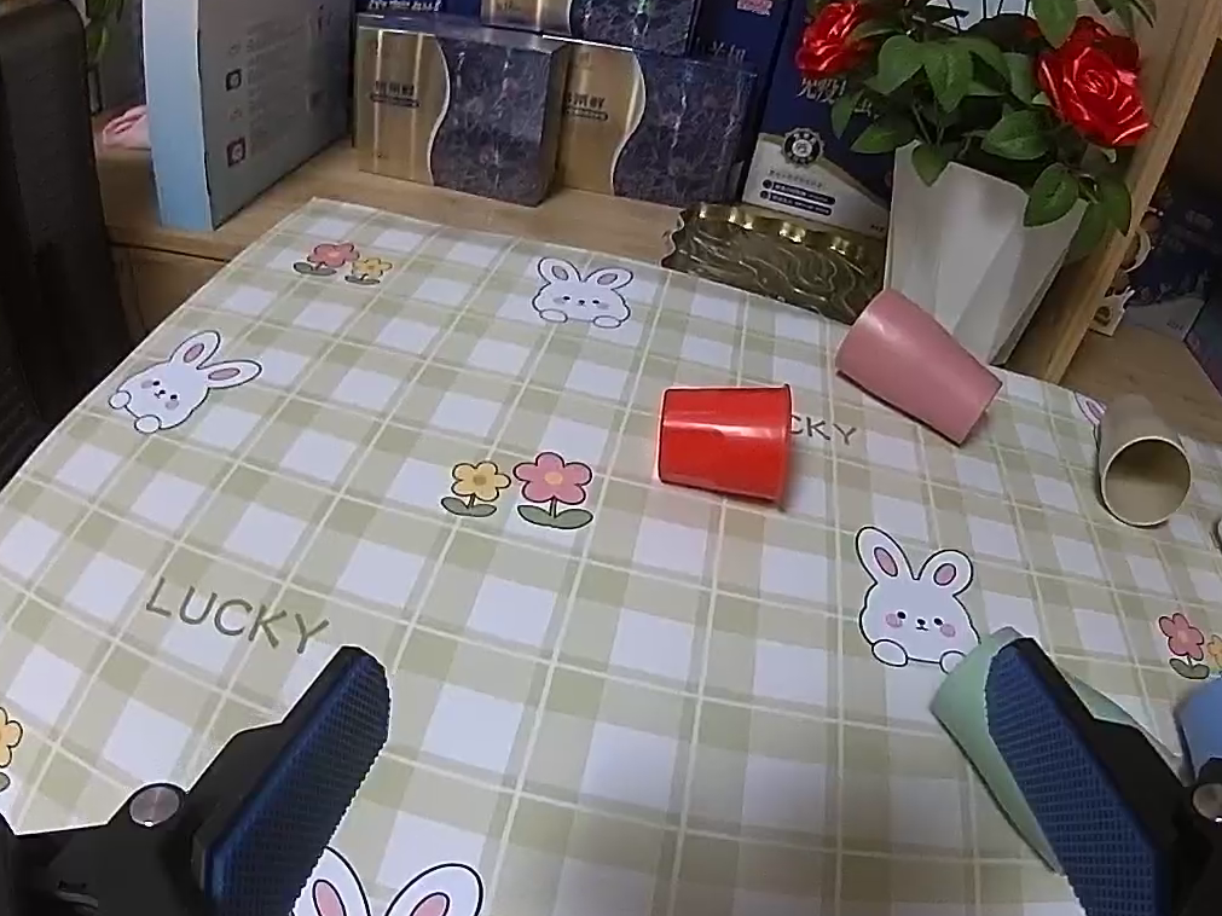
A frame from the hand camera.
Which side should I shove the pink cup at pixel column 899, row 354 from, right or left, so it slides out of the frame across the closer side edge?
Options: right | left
left
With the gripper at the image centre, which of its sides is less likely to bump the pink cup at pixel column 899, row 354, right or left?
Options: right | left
left
